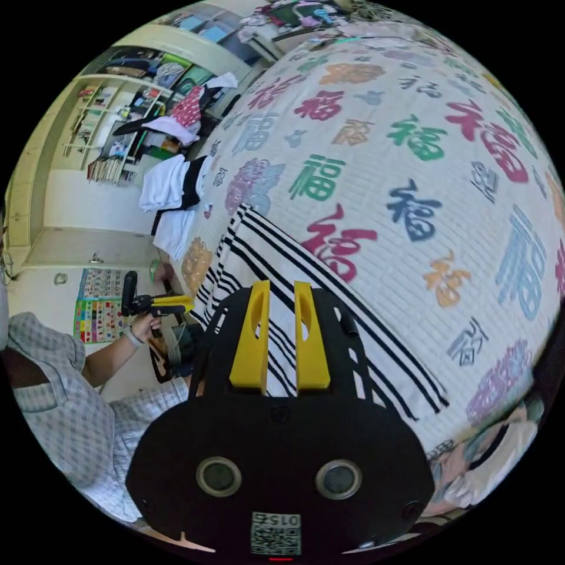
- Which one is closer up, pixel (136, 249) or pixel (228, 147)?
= pixel (228, 147)
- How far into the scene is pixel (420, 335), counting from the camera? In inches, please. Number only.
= 6.6
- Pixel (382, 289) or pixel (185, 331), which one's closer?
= pixel (382, 289)
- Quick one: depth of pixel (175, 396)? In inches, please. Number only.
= 14.7
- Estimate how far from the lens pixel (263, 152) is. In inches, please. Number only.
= 12.2
